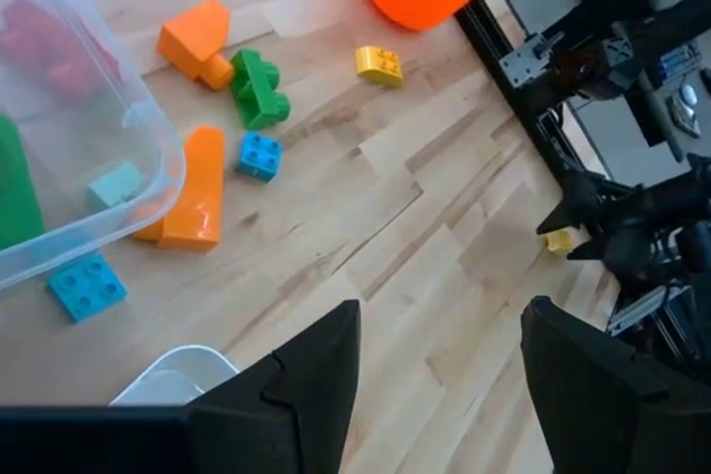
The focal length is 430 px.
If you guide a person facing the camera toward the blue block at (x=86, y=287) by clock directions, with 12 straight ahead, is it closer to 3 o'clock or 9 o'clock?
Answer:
3 o'clock.
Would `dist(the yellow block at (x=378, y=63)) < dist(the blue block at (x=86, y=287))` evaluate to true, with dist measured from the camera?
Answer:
No.
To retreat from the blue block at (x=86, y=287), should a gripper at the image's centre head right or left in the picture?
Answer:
Right.
